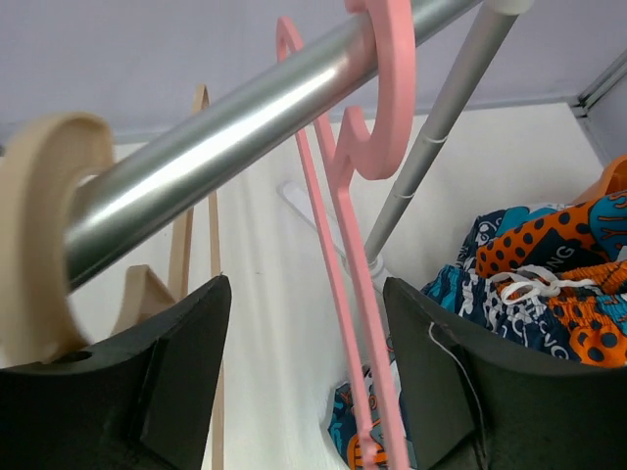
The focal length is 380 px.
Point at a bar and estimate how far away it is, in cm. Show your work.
Position in the image: (135, 198)
Opposite edges: (65, 246), (371, 31)
Span in pixels = sqrt((371 - 65)^2 + (246 - 31)^2) = 374 px
Physical span: about 10.0 cm
Distance = focal length * physical span / span in pixels = 380 * 10.0 / 374 = 10.2 cm
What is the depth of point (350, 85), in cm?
11.4
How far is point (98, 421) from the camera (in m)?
0.059
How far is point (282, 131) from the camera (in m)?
0.108
